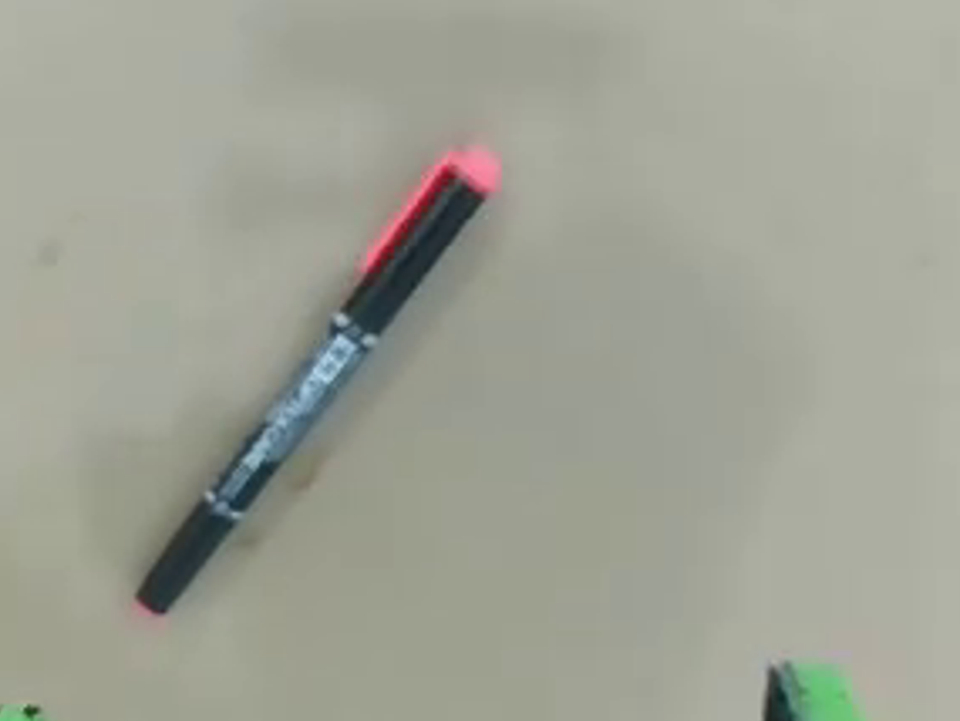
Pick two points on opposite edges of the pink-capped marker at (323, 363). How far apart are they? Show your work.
True size ≈ 13.4 cm
Endpoints: (141, 607), (483, 151)
Size in pixels = √((483 - 141)² + (607 - 151)²) = 570 px
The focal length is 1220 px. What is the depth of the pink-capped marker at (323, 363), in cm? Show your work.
Depth = focal length × true size / size in pixels = 1220 × 13.4 / 570 = 28.7 cm
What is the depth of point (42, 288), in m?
0.273
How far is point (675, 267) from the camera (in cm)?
28.5
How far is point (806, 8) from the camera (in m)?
0.272
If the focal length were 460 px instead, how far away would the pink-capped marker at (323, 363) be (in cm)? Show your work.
Depth = focal length × true size / size in pixels = 460 × 13.4 / 570 = 10.8 cm
